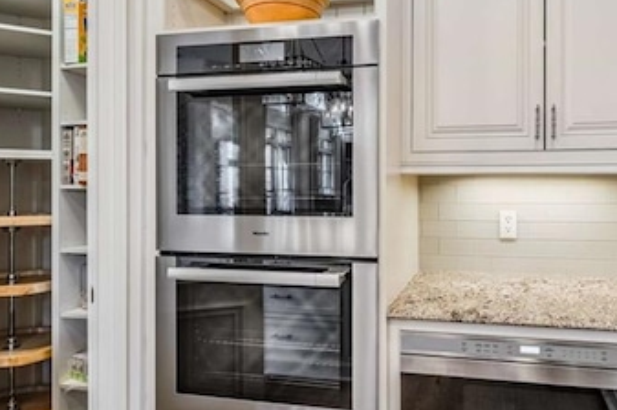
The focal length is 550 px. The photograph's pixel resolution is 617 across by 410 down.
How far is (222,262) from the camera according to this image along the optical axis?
5.89ft

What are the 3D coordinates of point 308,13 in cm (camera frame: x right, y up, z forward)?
(1, 64, 184)

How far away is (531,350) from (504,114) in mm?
743

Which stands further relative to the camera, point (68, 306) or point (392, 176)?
point (68, 306)

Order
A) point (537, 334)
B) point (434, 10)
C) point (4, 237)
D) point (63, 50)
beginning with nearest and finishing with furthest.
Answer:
point (537, 334) → point (434, 10) → point (63, 50) → point (4, 237)

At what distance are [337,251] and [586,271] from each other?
100cm

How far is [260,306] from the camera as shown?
5.72ft

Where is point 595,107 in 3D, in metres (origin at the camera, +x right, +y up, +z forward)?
(0.90, 0.31, 1.62)

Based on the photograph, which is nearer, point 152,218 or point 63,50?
point 152,218

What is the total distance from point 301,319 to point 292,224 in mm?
289

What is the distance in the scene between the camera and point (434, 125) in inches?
71.0

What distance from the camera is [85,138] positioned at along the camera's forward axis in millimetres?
2473

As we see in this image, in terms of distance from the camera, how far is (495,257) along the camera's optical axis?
207cm

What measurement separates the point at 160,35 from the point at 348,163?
757 millimetres

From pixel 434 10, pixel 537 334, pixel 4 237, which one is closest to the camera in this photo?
pixel 537 334

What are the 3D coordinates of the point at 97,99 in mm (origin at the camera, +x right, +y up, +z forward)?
(-644, 333, 1842)

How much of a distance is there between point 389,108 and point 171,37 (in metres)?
0.74

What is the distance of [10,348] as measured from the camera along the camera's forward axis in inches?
104

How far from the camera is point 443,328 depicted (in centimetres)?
156

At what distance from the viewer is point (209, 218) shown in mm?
1797

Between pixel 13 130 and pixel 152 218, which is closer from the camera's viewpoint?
pixel 152 218

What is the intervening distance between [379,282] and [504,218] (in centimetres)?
71

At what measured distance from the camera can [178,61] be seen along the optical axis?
1.83 m
